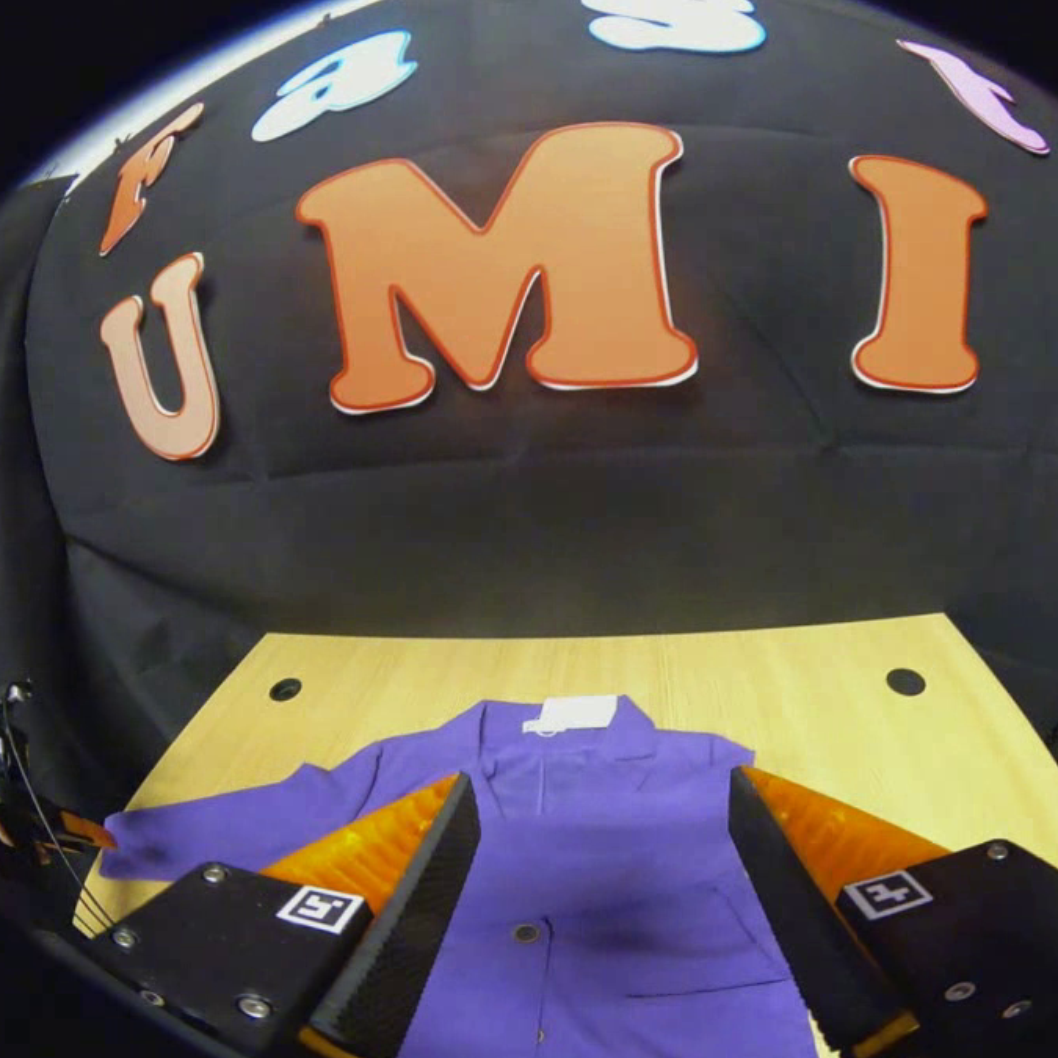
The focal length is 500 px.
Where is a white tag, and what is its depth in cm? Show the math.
Position in the image: (569, 713)
Opposite edges: (534, 717), (616, 710)
Apparent span = sqrt((616 - 534)**2 + (717 - 710)**2) = 82 px
True span ~ 9.1 cm
Distance = focal length * true span / apparent span = 500 * 9.1 / 82 = 55.5 cm
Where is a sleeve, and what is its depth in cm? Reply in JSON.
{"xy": [253, 822], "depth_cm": 37.3}
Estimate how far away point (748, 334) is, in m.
0.385
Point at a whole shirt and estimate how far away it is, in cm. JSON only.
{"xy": [597, 869], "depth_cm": 34.5}
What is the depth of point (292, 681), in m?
0.625
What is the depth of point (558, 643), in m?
0.687
